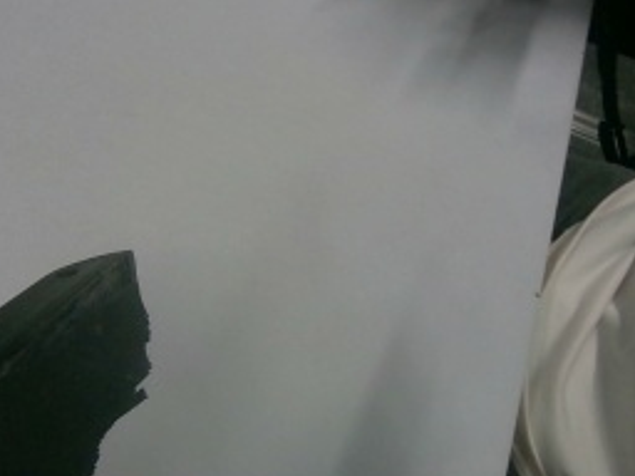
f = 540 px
### Please compare the surface at <152, 97> and the white shirt at <628, 365> and say which is nearer to the camera. Format: JSON
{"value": "white shirt at <628, 365>"}

### Measure the straight-line distance from the white shirt at <628, 365> to the surface at <150, 462>. Give it in cm. Format: JSON
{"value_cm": 20.4}

### Measure the straight-line distance from the surface at <380, 313> to the surface at <432, 85>. Give it in cm. Format: JSON
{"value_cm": 15.4}

